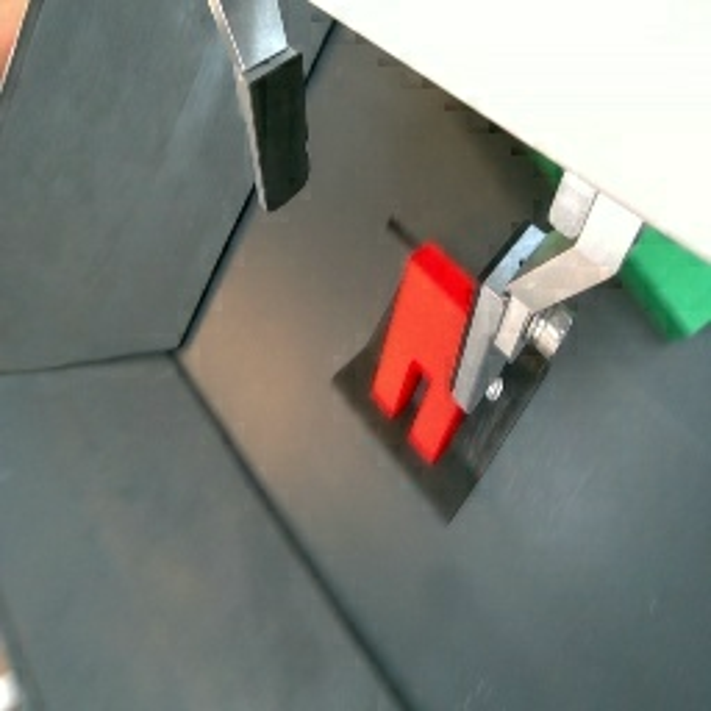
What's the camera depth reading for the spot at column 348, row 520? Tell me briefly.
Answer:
The spot at column 348, row 520 sits about 37.3cm away.
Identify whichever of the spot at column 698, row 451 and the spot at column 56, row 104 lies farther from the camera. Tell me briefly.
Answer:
The spot at column 56, row 104.
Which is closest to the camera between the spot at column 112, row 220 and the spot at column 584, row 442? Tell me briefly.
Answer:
The spot at column 584, row 442, by the look of it.
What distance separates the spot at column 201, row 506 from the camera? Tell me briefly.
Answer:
It's roughly 39.5cm from the lens.
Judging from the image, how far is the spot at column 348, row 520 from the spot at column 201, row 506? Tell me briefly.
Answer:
Close to 13.6cm.
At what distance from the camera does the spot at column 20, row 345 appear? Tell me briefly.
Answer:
About 43.6cm from the camera.
